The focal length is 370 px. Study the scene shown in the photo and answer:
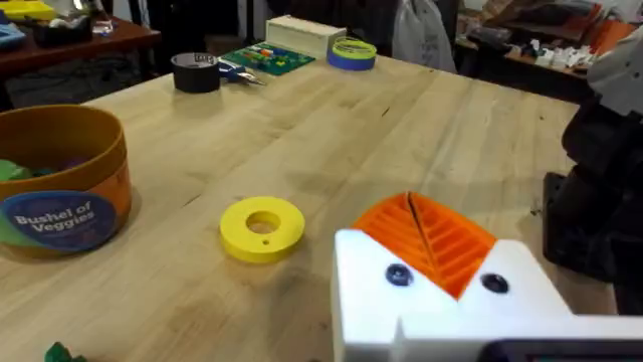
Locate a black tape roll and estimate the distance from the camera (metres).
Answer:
(196, 73), 0.656 metres

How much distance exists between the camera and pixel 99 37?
3.983 feet

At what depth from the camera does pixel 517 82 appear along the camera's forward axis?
1.620m

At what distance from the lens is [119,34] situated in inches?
49.40

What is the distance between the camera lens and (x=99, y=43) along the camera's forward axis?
1.169 meters

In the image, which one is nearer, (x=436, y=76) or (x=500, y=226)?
(x=500, y=226)

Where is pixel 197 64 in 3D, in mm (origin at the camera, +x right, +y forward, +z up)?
(-222, 670, 219)

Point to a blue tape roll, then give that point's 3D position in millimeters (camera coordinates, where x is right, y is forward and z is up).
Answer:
[351, 63], at (76, 857, 283)

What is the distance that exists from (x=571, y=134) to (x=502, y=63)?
144.2cm

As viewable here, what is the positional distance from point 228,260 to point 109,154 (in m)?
0.145

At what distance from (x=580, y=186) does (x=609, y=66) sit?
0.136m

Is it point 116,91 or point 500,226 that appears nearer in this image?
point 500,226

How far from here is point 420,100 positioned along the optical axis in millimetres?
755

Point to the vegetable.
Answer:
(60, 353)

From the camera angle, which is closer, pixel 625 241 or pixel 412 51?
pixel 625 241

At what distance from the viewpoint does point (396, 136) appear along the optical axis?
61.2 centimetres

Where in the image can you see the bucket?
[60, 181]

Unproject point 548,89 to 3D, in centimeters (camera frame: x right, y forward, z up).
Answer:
(97.7, 155.8, 40.4)

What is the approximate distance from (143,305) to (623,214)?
48.7 cm

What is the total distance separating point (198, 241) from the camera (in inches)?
14.93

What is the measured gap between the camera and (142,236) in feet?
1.241
